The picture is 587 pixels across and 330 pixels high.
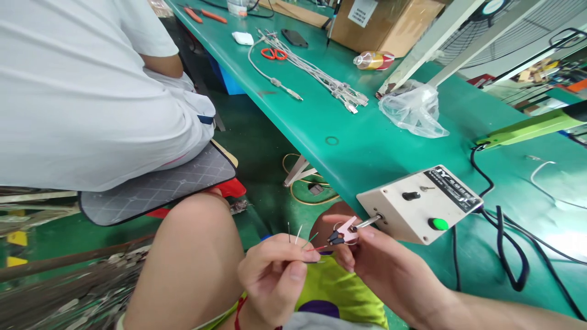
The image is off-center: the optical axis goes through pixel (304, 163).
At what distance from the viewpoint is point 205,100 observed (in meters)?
0.406

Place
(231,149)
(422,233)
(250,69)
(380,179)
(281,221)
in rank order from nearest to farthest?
(422,233), (380,179), (250,69), (281,221), (231,149)

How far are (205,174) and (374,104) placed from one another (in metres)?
0.602

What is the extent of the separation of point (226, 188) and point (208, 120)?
1.603 ft

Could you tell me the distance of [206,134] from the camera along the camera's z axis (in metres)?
0.443

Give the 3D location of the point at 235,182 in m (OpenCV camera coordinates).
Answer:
(-0.404, 0.146, 0.836)

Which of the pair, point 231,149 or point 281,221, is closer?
point 281,221

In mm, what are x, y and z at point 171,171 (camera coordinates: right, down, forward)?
(-408, 31, 438)

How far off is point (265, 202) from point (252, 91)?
2.794 feet

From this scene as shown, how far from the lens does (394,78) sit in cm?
41.1

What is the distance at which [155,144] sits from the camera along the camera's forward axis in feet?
1.042

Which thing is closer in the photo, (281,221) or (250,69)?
(250,69)

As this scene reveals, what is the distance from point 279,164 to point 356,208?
92.0cm

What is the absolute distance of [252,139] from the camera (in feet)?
3.858

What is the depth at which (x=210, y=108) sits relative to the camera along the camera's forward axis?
429 mm

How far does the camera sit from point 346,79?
59.5 cm

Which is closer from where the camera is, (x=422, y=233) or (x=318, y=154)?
(x=422, y=233)

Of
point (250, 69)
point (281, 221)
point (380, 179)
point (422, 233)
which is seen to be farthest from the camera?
point (281, 221)

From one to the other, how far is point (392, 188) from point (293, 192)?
2.887ft

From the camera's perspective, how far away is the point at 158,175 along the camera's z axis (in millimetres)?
424

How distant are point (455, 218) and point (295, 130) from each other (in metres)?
0.310

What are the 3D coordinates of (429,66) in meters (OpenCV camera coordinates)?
(0.688, -0.711, 0.784)

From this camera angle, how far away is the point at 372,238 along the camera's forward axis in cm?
15.5
